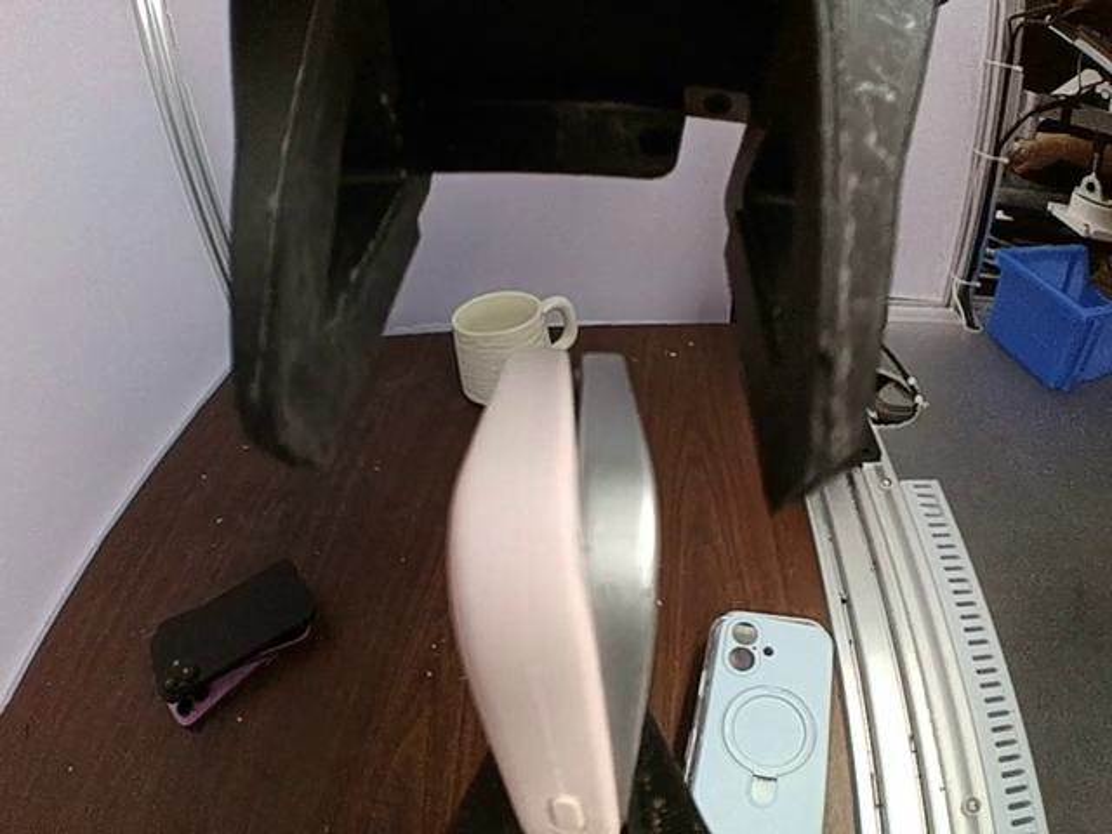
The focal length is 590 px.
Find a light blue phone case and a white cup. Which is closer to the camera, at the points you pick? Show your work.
Light blue phone case: at (758, 747), depth: about 27.8 cm
White cup: at (483, 334), depth: about 53.4 cm
Compare the depths: 27.8 < 53.4
Closer: light blue phone case
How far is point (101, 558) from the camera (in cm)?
47.3
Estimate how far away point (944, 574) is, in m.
0.38
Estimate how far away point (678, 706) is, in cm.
33.7
